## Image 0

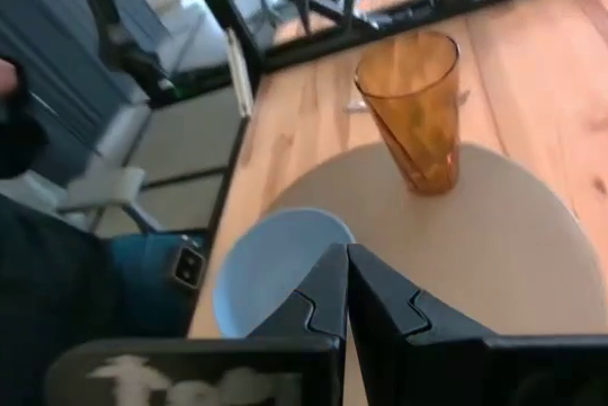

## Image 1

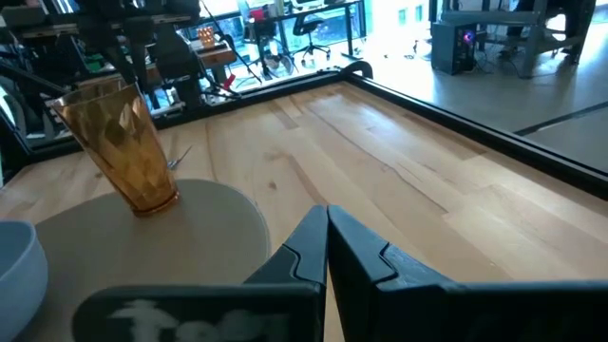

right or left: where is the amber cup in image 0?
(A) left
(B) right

B

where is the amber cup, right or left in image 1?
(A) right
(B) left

B

